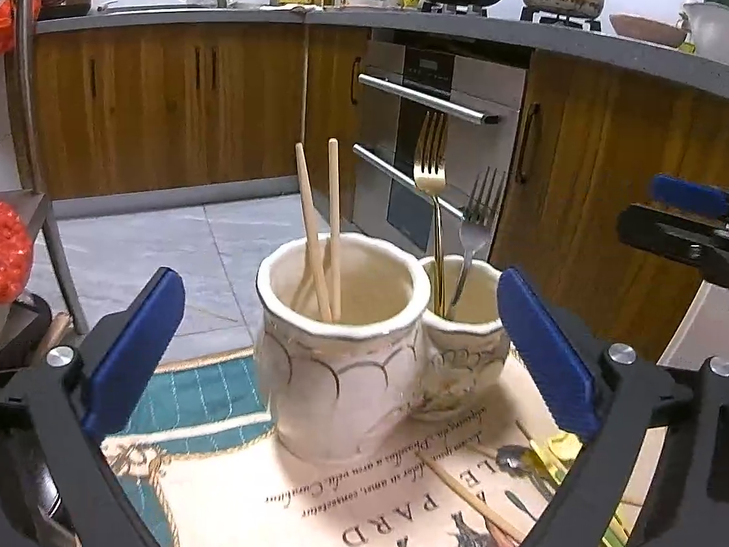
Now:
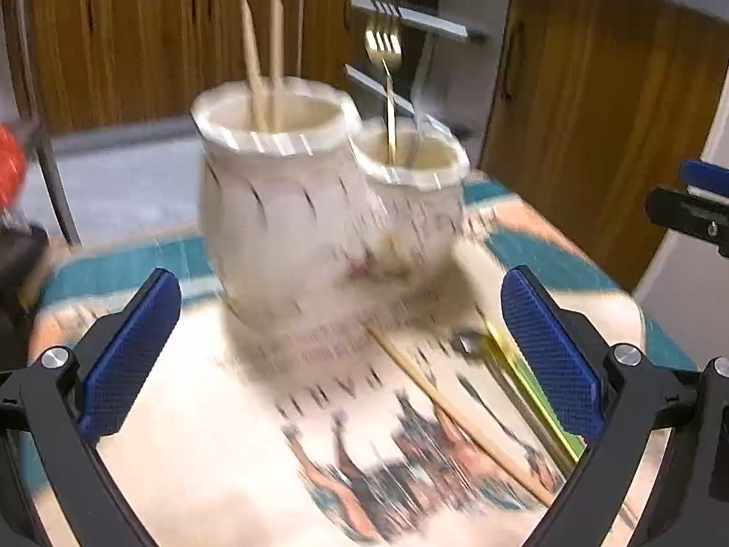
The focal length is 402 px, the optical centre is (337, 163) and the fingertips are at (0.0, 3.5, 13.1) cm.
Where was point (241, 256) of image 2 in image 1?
[305, 408]
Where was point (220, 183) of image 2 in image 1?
[289, 353]
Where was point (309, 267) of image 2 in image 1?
[374, 420]
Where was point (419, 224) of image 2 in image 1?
[473, 364]
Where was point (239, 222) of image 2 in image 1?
[308, 384]
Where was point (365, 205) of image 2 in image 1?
[425, 356]
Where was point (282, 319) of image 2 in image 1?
[341, 458]
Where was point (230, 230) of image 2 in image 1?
[296, 388]
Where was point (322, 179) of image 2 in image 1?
[395, 351]
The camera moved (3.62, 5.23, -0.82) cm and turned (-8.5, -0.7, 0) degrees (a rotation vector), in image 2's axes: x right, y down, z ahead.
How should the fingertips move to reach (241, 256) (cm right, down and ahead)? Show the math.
Match in image 1: (305, 408)
Lens distortion: too large to triangulate
Depth by eye ~ 19.3 cm
Right of the camera ~ -4.8 cm
Down from the camera ~ 4.7 cm
Offset = (right, down, depth) - fingertips = (-4.8, 4.7, 19.3) - (0.0, 3.5, 13.1) = (-4.8, 1.2, 6.2) cm
Is that point where the fingertips would close? no
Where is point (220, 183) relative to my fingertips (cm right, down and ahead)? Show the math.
Match in image 1: (289, 353)
Lens distortion: too large to triangulate
Depth by eye ~ 18.6 cm
Right of the camera ~ -5.6 cm
Down from the camera ~ 1.0 cm
Offset = (right, down, depth) - fingertips = (-5.6, 1.0, 18.6) - (0.0, 3.5, 13.1) = (-5.6, -2.5, 5.5) cm
Is that point where the fingertips would close? no
